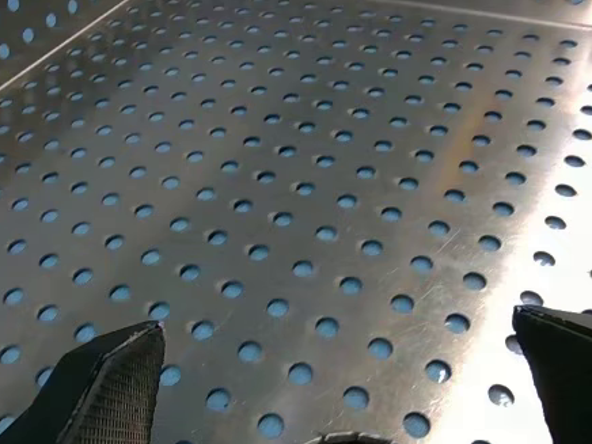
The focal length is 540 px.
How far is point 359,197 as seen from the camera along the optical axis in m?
0.219

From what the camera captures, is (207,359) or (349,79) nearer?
(207,359)

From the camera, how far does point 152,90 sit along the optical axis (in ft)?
0.951

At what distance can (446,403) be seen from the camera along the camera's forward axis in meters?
0.152

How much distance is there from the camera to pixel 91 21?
34.1 cm

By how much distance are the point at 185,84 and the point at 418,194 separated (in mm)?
143

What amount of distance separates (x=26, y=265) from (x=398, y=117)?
17.3 cm

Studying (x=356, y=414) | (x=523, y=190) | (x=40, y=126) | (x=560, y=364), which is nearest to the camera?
(x=560, y=364)

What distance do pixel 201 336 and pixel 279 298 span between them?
30 mm

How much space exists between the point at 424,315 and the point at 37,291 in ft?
0.464

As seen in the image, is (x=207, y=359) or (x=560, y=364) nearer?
(x=560, y=364)

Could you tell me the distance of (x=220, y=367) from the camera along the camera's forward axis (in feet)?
0.555

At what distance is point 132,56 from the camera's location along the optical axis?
1.021 ft

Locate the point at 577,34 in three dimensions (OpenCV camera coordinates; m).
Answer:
(0.148, -0.098, 0.288)

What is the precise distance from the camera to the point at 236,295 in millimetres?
189

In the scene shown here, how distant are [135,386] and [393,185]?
0.517ft

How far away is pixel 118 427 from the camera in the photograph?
0.253 feet

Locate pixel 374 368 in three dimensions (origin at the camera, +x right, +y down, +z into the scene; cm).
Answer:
(2.4, 4.6, 16.4)

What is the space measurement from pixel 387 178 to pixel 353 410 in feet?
0.343

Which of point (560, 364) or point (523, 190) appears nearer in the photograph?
point (560, 364)

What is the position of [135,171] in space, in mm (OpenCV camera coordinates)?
(-73, -23, 245)

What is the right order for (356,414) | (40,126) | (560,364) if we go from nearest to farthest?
1. (560,364)
2. (356,414)
3. (40,126)

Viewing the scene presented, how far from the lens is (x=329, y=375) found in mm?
163
